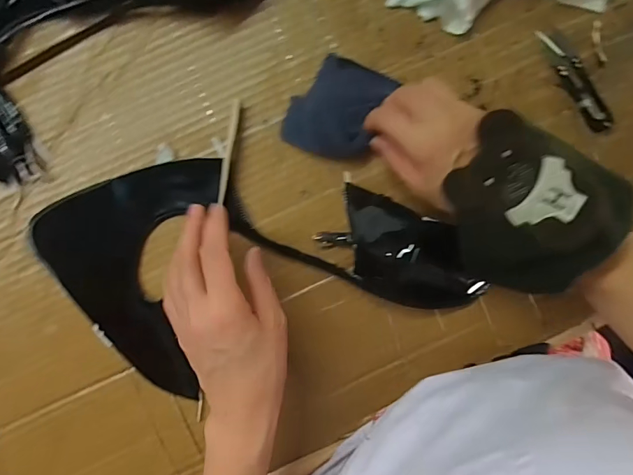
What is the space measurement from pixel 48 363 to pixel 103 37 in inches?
11.53

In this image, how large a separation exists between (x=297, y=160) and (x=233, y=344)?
0.172 m

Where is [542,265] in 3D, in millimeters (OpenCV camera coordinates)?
(160, 20, 287)

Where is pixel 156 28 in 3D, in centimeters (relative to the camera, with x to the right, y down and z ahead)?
(-14.2, -18.5, 36.0)

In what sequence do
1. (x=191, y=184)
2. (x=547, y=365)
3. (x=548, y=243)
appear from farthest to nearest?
(x=191, y=184)
(x=547, y=365)
(x=548, y=243)

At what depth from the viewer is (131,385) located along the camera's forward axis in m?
0.356

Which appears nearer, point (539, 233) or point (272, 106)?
point (539, 233)

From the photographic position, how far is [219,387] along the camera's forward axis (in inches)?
10.68

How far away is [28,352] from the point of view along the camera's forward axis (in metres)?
0.353

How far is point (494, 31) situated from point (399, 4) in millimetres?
88

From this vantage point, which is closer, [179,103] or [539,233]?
[539,233]

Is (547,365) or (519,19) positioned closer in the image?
(547,365)

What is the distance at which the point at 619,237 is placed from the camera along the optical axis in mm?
261

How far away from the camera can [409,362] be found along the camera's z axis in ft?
1.191

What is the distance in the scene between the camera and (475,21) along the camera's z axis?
0.356 meters

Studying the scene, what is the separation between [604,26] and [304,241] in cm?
32.8

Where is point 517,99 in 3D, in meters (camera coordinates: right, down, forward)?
(0.179, -0.123, 0.361)

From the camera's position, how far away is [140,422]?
0.356 meters

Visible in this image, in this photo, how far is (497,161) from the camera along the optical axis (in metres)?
0.283

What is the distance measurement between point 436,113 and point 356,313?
18.0cm

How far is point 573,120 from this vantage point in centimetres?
35.8

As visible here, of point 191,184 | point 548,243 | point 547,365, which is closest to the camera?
point 548,243

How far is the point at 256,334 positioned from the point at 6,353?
0.810 feet
